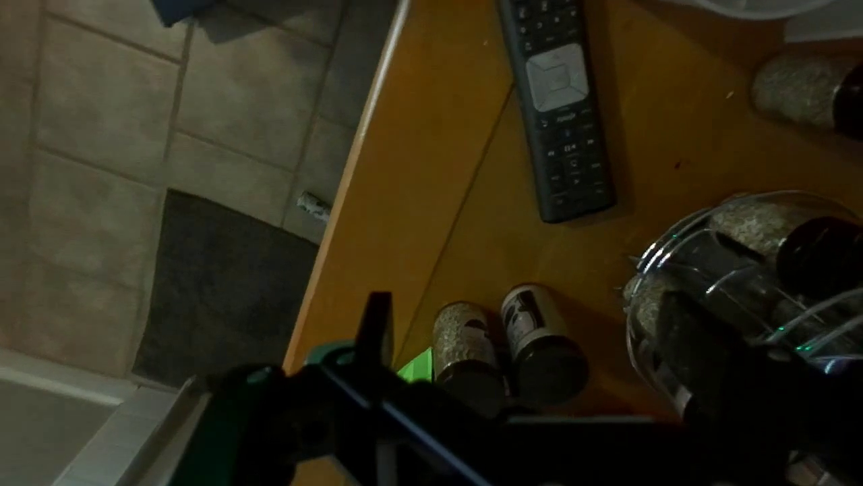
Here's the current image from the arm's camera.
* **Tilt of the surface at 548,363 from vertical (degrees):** 82 degrees
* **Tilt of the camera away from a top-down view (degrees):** 24 degrees
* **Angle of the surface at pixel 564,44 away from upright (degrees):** 87 degrees
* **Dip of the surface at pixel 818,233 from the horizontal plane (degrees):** 41 degrees
